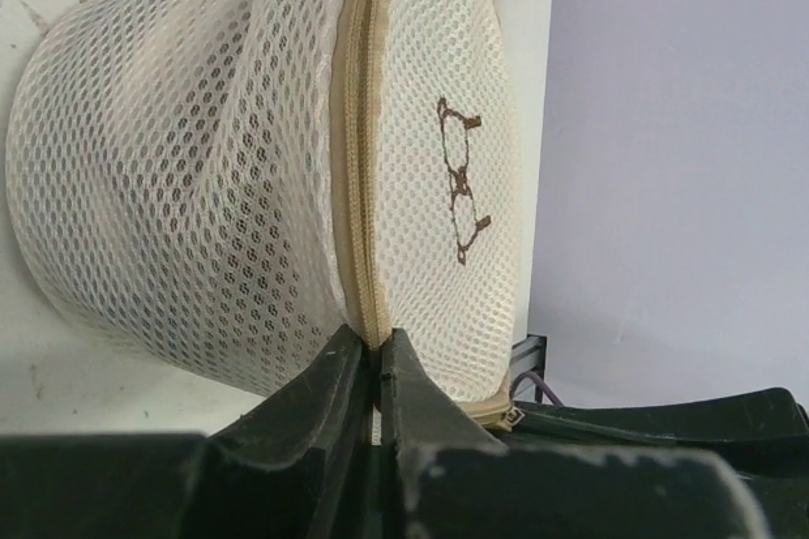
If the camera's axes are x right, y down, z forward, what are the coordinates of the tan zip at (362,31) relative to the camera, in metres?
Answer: (-0.007, -0.053, 0.124)
